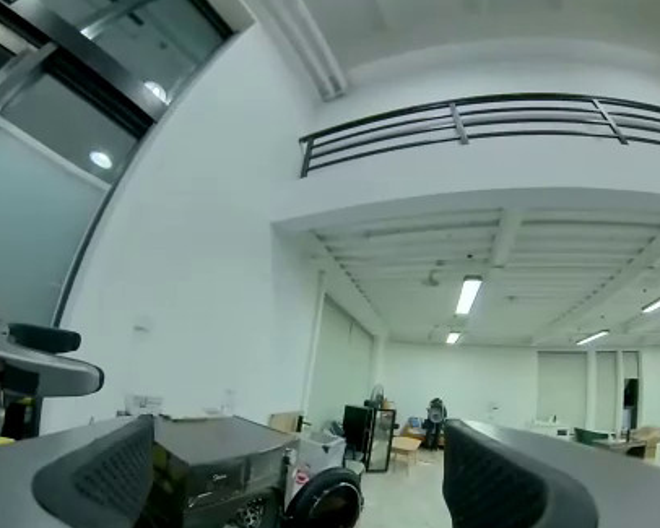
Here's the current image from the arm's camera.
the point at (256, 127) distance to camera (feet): 7
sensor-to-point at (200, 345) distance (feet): 4
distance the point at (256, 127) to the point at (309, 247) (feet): 4
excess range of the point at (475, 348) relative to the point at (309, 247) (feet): 9
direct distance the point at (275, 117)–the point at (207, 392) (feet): 8
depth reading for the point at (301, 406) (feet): 8
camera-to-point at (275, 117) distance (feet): 8
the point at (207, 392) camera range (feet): 4
